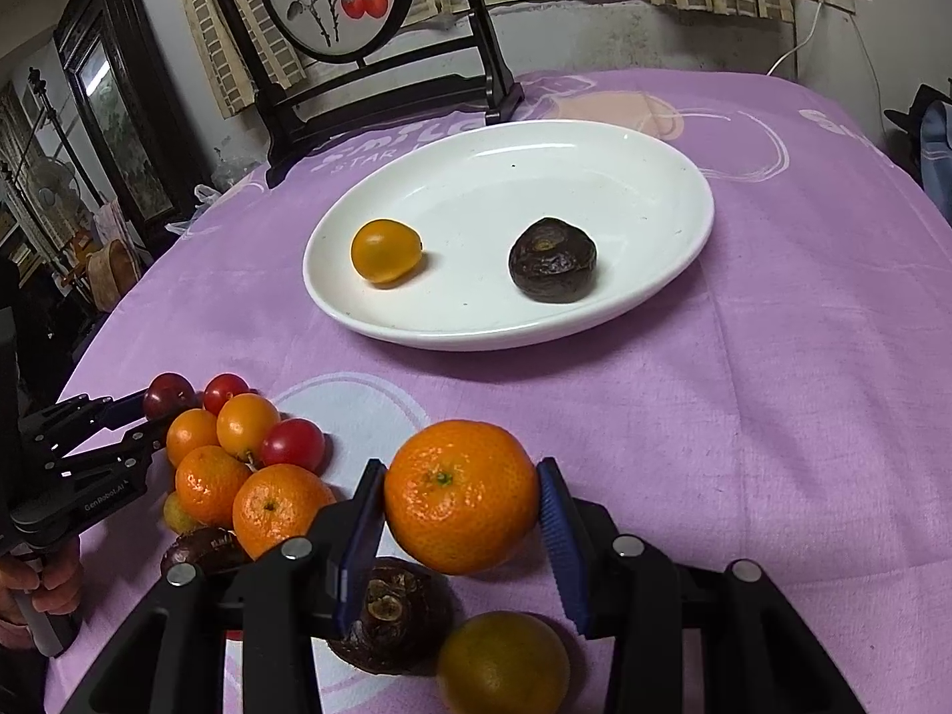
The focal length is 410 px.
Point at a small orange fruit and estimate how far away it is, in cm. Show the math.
Pixel: (385, 250)
Endpoints: (358, 272), (413, 230)
Apparent size = √((413 - 358)² + (272 - 230)²) = 69 px
Physical size ≈ 4.0 cm
Distance = focal length × physical size / apparent size = 410 × 4.0 / 69 = 23.8 cm
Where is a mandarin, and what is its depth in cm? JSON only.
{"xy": [460, 497], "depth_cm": 9.7}
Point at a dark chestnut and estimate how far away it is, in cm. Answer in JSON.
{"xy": [397, 618], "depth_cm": 11.1}
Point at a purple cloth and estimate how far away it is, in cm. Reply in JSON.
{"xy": [804, 397], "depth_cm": 12.6}
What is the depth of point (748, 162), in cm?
23.3
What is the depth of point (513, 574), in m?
0.129
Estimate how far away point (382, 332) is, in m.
0.172
